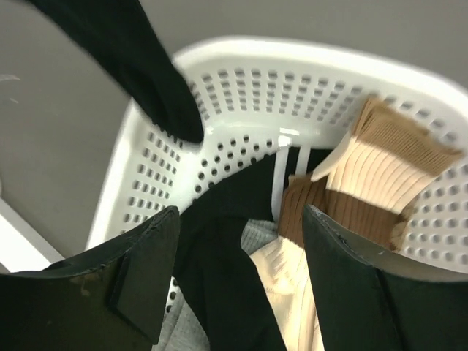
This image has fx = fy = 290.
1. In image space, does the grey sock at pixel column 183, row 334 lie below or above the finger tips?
Below
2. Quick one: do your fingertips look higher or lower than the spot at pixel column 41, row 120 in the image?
Lower
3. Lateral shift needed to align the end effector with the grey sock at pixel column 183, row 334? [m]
Left by 0.046 meters
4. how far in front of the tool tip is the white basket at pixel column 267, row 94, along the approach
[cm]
About 11.0 centimeters
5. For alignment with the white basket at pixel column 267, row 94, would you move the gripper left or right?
Right
